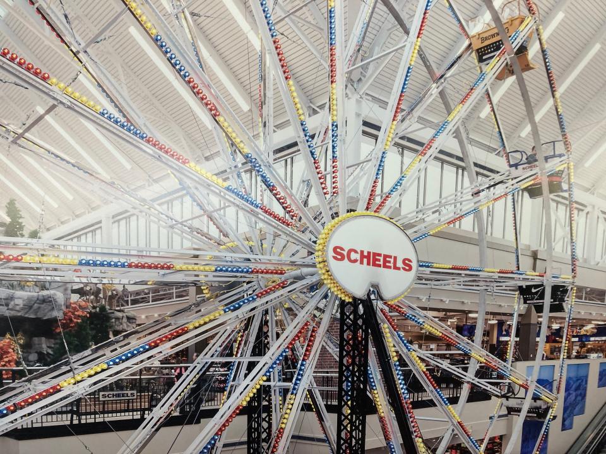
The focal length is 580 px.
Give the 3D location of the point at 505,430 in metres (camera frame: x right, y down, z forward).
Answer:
(7.04, 7.06, 20.02)

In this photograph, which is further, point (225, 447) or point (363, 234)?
point (225, 447)

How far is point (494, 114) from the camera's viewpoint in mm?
12398

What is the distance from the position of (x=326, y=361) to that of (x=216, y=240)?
30.5ft

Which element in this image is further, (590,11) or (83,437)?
(590,11)

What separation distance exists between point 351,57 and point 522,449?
1454cm

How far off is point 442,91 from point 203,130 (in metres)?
14.8

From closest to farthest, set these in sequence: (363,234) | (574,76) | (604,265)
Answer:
1. (363,234)
2. (574,76)
3. (604,265)

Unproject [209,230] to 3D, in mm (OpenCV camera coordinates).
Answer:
(-4495, 168, 27859)

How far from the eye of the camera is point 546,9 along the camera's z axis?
2081 cm

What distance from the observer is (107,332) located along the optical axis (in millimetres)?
22906

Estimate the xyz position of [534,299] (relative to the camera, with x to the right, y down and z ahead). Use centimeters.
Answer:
(496, 155, 1238)

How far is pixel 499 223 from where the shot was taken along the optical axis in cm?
2747

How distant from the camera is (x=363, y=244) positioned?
29.0 ft

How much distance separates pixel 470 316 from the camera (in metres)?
32.8

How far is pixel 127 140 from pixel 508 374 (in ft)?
27.3

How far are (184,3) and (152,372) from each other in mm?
14961

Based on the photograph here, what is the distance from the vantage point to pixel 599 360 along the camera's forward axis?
71.5ft

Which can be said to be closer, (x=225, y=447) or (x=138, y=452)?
(x=138, y=452)

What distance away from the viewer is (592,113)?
2627cm

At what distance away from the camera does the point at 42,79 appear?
6445mm

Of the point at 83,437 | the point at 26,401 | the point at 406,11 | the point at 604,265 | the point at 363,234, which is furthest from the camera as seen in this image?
the point at 604,265

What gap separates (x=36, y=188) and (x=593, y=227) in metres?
28.8
